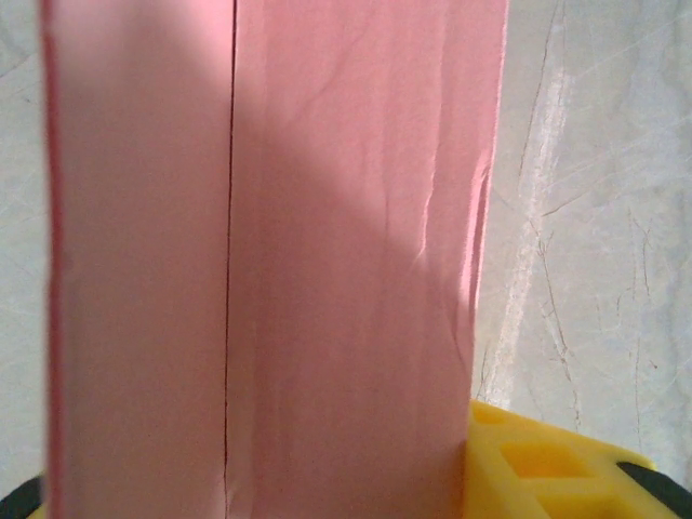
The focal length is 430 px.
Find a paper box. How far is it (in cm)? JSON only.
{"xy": [270, 164], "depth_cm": 5.9}
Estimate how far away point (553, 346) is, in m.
0.168
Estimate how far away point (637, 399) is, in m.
0.169
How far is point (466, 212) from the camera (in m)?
0.064
